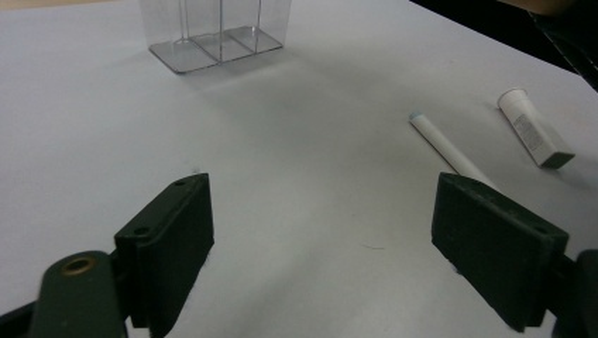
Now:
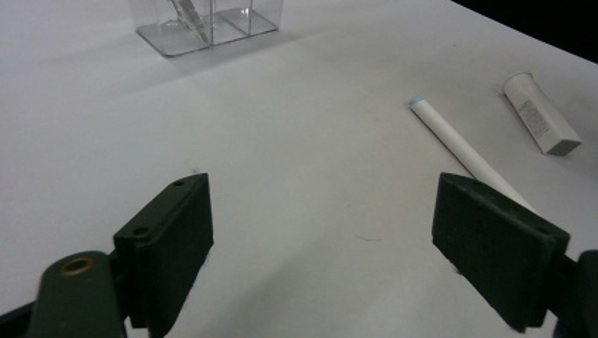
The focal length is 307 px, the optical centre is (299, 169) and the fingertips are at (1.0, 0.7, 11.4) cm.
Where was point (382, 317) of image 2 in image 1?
[387, 321]
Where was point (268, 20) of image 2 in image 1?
[274, 38]
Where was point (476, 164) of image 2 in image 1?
[473, 174]
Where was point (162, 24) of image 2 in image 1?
[174, 42]
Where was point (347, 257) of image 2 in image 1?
[351, 263]
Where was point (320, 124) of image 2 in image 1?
[323, 137]
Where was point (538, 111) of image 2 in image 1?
[532, 126]
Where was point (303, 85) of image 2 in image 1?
[308, 100]
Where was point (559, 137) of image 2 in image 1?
[553, 150]
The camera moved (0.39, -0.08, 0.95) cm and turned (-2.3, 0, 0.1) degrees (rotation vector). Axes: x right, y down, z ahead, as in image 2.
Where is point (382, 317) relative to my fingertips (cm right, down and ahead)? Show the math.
Same point in image 1: (387, 321)
Lens distortion: small
With the camera's turn undone = (387, 321) rotated by (2.3, 0, -0.1) degrees = (386, 306)
Parallax in y = 306 - 317 = -11 px
Pixels from centre = 306 - 169 = 137 px
Depth = (focal length * move down - pixels from centre * move ahead) / parallax = (307 * (-0.08) - 137 * 0.95) / (-11) = (-24.56 - 130.15) / (-11) = -154.71 / (-11) = 14.1 cm
Right of the camera = (x - centre x) * depth / focal length = (382 - 299) * 14.1 / 307 = 3.8 cm
Down from the camera = (y - centre y) * depth / focal length = (317 - 169) * 14.1 / 307 = 6.8 cm
From the fingertips = (right, down, depth) - fingertips = (3.8, 6.8, 14.1) - (1.0, 0.7, 11.4) = (2.8, 6.1, 2.7) cm
Would the fingertips close on that exact spot? no
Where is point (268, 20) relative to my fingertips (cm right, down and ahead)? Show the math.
Same point in image 1: (274, 38)
Lens distortion: small
With the camera's turn undone = (274, 38) rotated by (2.3, 0, -0.1) degrees = (273, 23)
Parallax in x = 273 - 268 = 5 px, too small to triangulate
Depth by eye ~ 29.9 cm
Right of the camera = (x - centre x) * depth / focal length = (268 - 299) * 29.9 / 307 = -3.0 cm
Down from the camera = (y - centre y) * depth / focal length = (20 - 169) * 29.9 / 307 = -14.5 cm
From the fingertips = (right, down, depth) - fingertips = (-3.0, -14.5, 29.9) - (1.0, 0.7, 11.4) = (-4.0, -15.2, 18.5) cm
Would the fingertips close on that exact spot? no
